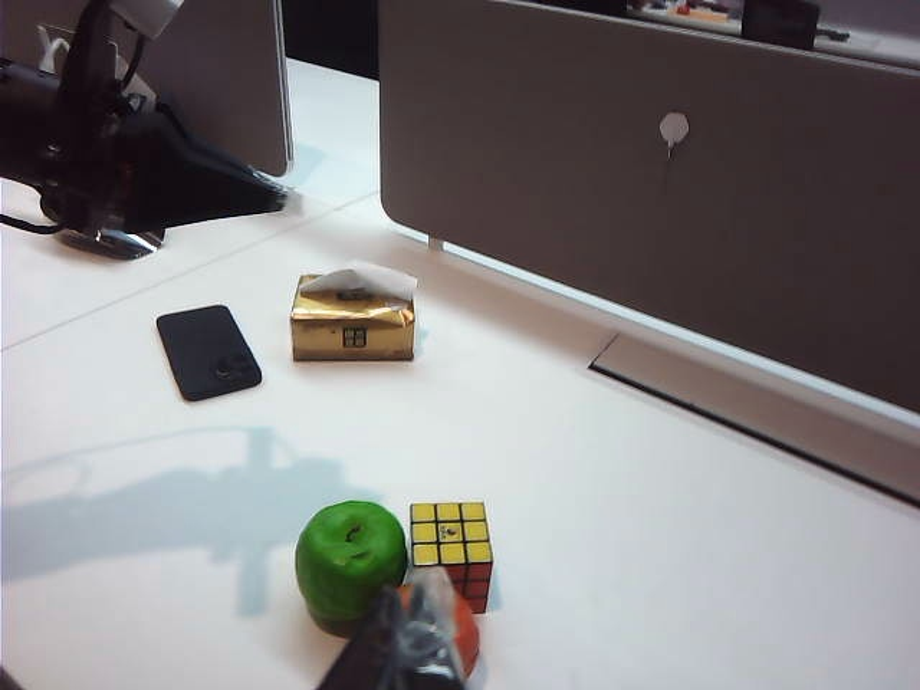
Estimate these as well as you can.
Q1. Estimate the left/right move needed to align the gripper with the apple at [350, 554].
A1. 7.6 cm left.

Q2. What is the remaining forward travel for the fingers to reach the cube at [449, 532]?
A2. 27.2 cm.

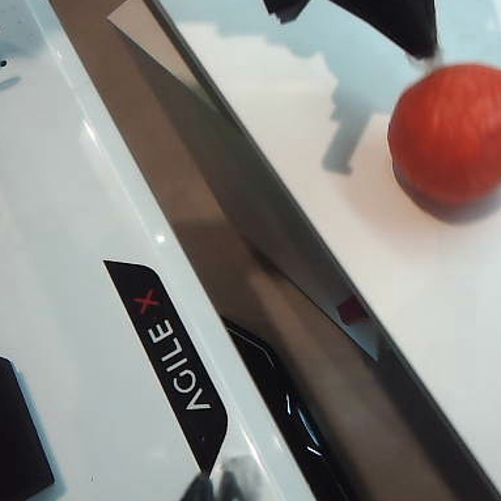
Q3. Estimate the left/right move needed to align the gripper with the apple at [459, 126].
A3. 9.5 cm right.

Q4. What is the remaining forward travel for the fingers to reach the apple at [459, 126]?
A4. 22.1 cm.

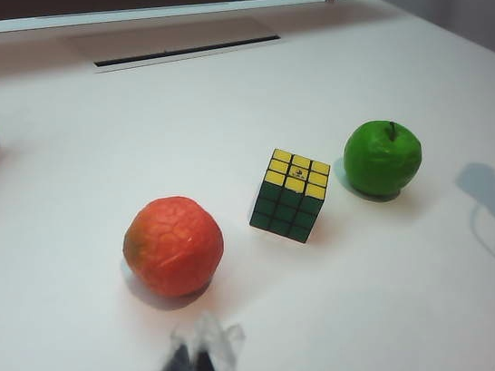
Q5. Estimate the left/right move needed to align the gripper with the orange at [173, 239].
A5. 3.2 cm left.

Q6. What is the remaining forward travel for the fingers to reach the orange at [173, 239]?
A6. 17.1 cm.

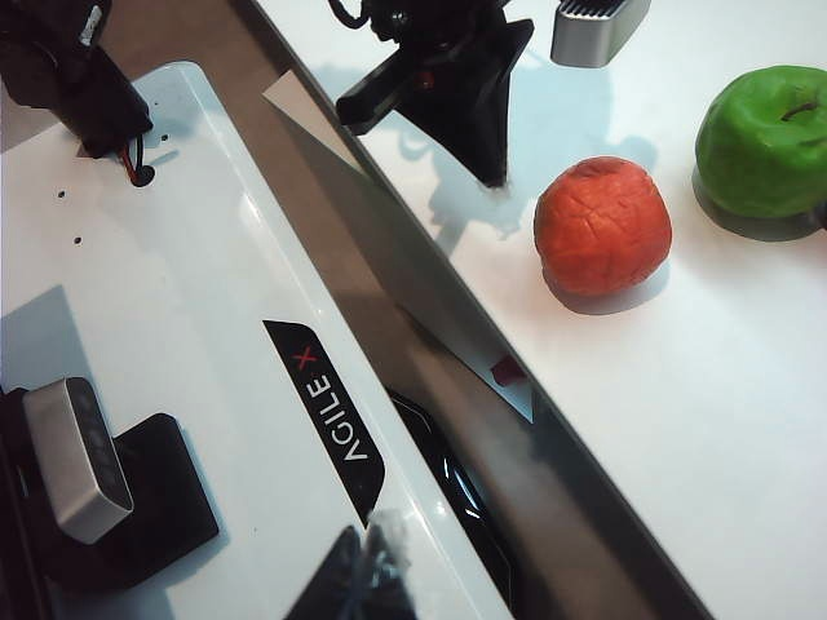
Q7. Estimate the left/right move needed to align the gripper with the apple at [763, 138].
A7. 17.5 cm right.

Q8. What is the remaining forward travel for the fingers to reach the apple at [763, 138]?
A8. 23.8 cm.

